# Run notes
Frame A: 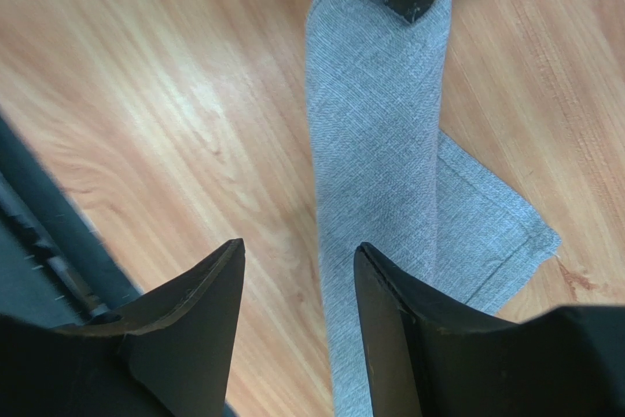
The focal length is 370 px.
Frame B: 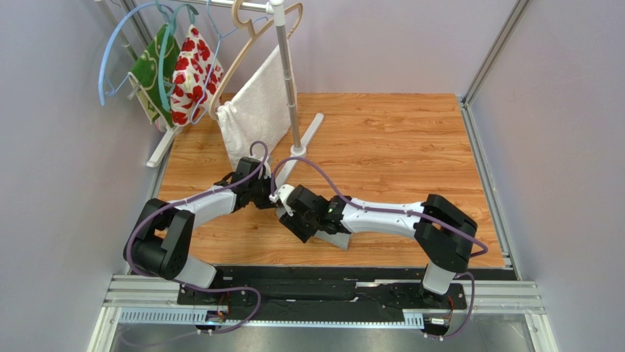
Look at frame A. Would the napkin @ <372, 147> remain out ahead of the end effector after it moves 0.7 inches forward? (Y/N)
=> Y.
